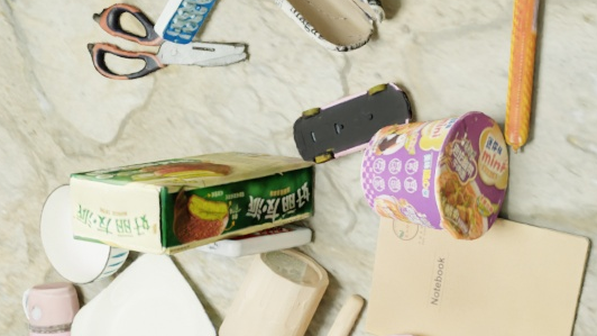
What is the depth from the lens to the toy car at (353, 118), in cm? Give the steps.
Edges: (294, 143), (411, 101)
Real span across the view ≈ 12.0 cm
Span in pixels = sqrt((411 - 294)^2 + (143 - 101)^2) = 124 px
Focal length ≈ 1030 px
Distance from the camera = focal length * real span / span in pixels = 1030 * 12.0 / 124 = 99.7 cm
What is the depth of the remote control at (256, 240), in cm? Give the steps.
Edges: (201, 251), (312, 230)
Real span across the view ≈ 11.2 cm
Span in pixels = sqrt((312 - 201)^2 + (251 - 230)^2) = 113 px
Distance from the camera = focal length * real span / span in pixels = 1030 * 11.2 / 113 = 102.1 cm
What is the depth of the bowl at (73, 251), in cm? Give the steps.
Edges: (46, 198), (115, 273)
Real span across the view ≈ 11.8 cm
Span in pixels = sqrt((115 - 46)^2 + (273 - 198)^2) = 102 px
Distance from the camera = focal length * real span / span in pixels = 1030 * 11.8 / 102 = 119.2 cm
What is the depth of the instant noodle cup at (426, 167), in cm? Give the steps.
Edges: (361, 173), (510, 173)
Real span across the view ≈ 13.3 cm
Span in pixels = 510 - 361 = 149 px
Distance from the camera = focal length * real span / span in pixels = 1030 * 13.3 / 149 = 91.9 cm
